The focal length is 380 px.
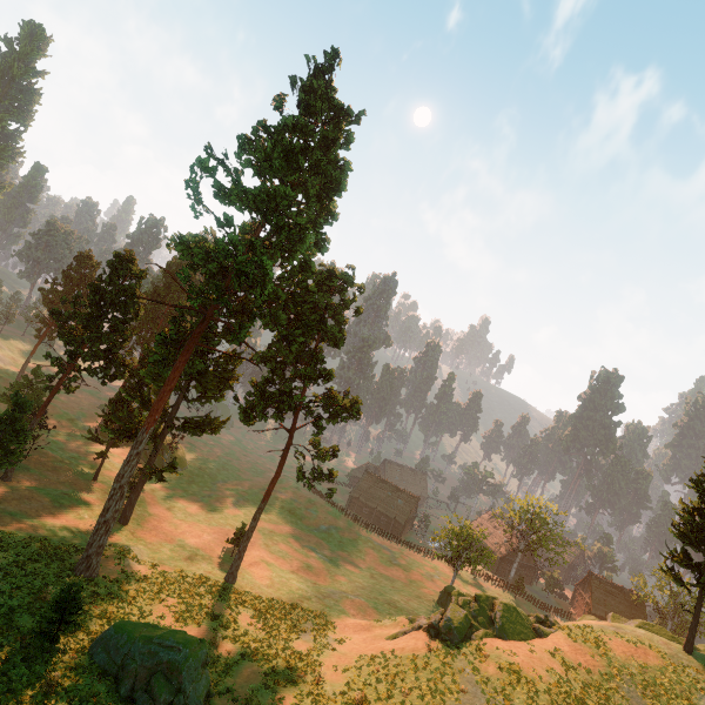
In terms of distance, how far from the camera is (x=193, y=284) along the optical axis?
24.9 m

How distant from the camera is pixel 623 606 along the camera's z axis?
63.4 metres

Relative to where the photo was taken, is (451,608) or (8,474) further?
(8,474)

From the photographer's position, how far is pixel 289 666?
23015mm

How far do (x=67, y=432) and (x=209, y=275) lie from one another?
4009 cm

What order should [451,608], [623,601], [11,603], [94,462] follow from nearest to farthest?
1. [11,603]
2. [451,608]
3. [94,462]
4. [623,601]

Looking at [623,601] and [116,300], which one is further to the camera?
[623,601]

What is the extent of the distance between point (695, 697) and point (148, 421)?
39.7 m

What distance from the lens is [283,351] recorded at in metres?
29.7

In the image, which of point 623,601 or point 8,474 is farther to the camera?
point 623,601

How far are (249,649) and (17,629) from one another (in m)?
12.8

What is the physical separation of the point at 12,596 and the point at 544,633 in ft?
113

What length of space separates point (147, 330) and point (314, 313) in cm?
3966

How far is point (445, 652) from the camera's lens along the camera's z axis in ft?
76.9

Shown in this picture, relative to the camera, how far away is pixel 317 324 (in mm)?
31452

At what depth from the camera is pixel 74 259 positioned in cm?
5666

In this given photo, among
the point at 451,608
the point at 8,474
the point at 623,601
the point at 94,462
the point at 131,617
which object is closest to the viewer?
the point at 131,617

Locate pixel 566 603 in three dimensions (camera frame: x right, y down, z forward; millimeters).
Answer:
(39381, 45987, 70652)

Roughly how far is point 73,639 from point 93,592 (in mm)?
6044

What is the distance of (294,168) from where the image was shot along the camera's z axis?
93.2 feet

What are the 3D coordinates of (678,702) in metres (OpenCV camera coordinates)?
(19.53, 20.90, 23.23)

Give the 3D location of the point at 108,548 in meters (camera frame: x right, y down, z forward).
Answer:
(-19.90, 15.84, 30.54)

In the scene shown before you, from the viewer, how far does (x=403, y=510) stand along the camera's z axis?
73973 millimetres
